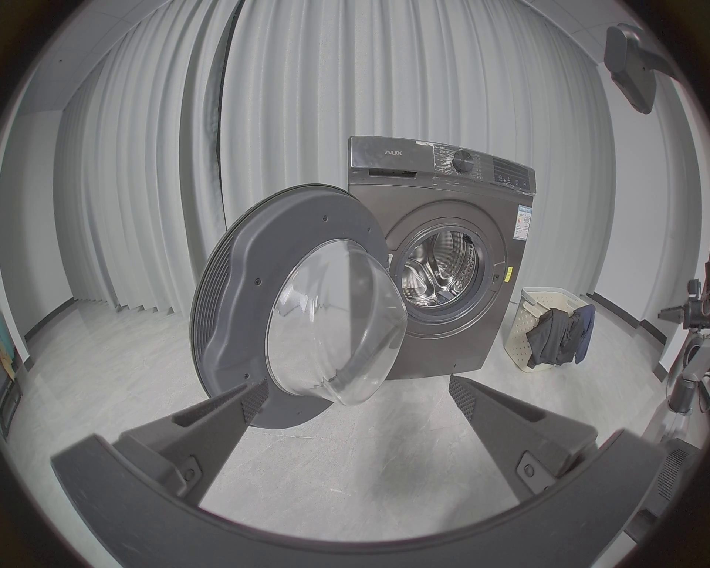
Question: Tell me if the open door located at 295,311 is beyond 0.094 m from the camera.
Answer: yes

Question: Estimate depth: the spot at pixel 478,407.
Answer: 0.069 m

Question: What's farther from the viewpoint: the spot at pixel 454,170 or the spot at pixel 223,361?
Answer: the spot at pixel 454,170

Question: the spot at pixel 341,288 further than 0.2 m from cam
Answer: yes

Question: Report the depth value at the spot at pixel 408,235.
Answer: 0.508 m

